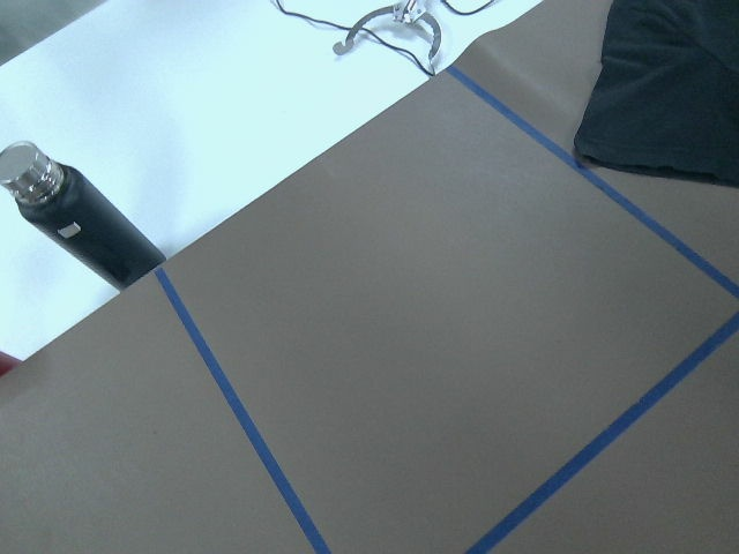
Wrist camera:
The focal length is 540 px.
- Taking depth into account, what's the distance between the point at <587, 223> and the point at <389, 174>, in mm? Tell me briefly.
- The 3D distance between the point at <587, 223> and the point at <389, 174> comes to 207 millimetres.
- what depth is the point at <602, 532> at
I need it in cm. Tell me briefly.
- Relative to the camera, the point at <602, 532> sits at a depth of 39.8 centimetres.
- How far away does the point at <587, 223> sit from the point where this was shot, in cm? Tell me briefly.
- From where the picture was taken, the point at <587, 223> is about 51.3 centimetres away.
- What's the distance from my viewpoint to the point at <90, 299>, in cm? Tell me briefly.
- The z-distance from the camera to the point at <90, 299> is 70.2 centimetres.
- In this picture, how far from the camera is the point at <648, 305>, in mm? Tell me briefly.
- Seen from the camera, the point at <648, 305> lies at a depth of 467 millimetres.
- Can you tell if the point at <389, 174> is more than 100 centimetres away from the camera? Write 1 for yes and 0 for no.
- 0
